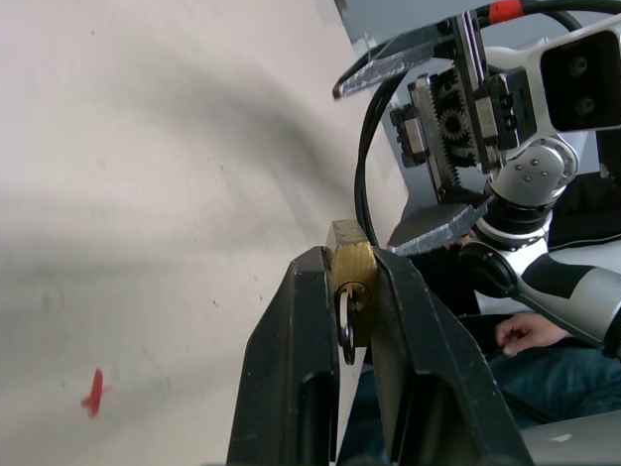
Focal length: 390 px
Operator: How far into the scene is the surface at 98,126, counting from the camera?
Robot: 15.9 centimetres
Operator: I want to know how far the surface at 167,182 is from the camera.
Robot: 18.2 centimetres
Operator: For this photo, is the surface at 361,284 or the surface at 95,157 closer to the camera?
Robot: the surface at 361,284
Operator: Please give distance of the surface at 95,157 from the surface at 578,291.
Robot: 37.3 centimetres
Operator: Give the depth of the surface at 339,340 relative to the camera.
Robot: 7.9 centimetres
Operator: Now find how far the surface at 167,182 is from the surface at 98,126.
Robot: 3.7 centimetres
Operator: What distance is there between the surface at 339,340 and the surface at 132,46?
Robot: 18.5 centimetres
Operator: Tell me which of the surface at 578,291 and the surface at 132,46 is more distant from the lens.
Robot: the surface at 578,291
